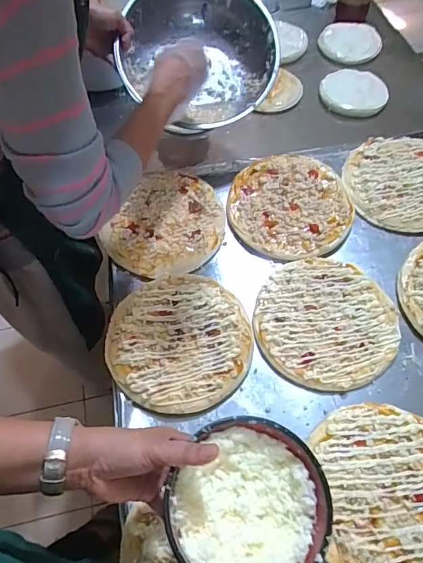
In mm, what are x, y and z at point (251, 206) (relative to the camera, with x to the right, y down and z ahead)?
(66, -125, 736)

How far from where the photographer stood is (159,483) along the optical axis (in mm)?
426

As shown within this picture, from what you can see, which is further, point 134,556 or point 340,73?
point 340,73

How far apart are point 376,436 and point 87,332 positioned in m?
0.61

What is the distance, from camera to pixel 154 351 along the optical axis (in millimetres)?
605

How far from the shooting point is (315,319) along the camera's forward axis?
63.6 cm

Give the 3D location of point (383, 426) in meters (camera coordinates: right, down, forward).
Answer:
(0.215, 0.182, 0.551)

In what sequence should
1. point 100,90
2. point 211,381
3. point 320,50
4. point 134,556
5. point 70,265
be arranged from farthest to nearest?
point 320,50
point 100,90
point 70,265
point 211,381
point 134,556

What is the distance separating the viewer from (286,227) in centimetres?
71.6

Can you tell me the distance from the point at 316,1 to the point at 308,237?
2.918ft

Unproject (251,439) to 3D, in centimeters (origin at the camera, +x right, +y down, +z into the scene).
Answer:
(3.8, 15.3, 42.5)

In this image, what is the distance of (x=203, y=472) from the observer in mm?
421

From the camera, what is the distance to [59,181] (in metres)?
0.44

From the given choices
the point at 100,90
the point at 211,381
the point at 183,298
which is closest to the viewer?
the point at 211,381

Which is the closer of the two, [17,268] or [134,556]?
[134,556]

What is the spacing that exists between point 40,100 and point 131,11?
19.51 inches

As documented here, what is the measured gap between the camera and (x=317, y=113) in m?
1.04

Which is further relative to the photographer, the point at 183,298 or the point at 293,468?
the point at 183,298

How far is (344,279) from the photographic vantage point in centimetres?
66.7

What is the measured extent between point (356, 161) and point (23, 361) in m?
1.28

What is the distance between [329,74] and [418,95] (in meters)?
0.22

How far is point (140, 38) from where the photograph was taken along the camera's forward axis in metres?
0.82

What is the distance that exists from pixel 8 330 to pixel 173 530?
1.35 metres
